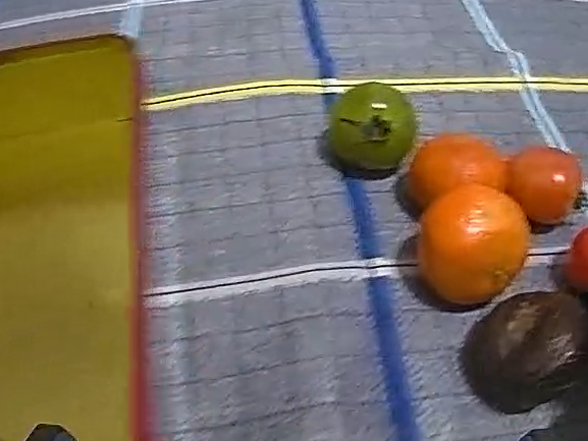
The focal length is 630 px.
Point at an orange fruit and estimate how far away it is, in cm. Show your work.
Pixel: (474, 231)
Endpoints: (472, 184), (472, 305)
Size in the image = 305 − 184 = 121 px
Real size ≈ 4.1 cm
Distance from the camera = focal length × real size / size in the image = 630 × 4.1 / 121 = 21.3 cm
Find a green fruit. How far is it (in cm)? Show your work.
Pixel: (372, 116)
Endpoints: (328, 118), (415, 135)
Size in the image = √((415 − 328)² + (135 − 118)²) = 89 px
Real size ≈ 3.5 cm
Distance from the camera = focal length × real size / size in the image = 630 × 3.5 / 89 = 24.8 cm
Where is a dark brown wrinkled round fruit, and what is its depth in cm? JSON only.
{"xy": [520, 355], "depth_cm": 18.2}
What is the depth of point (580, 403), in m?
0.19
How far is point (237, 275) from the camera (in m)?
0.23
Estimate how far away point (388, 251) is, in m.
0.23
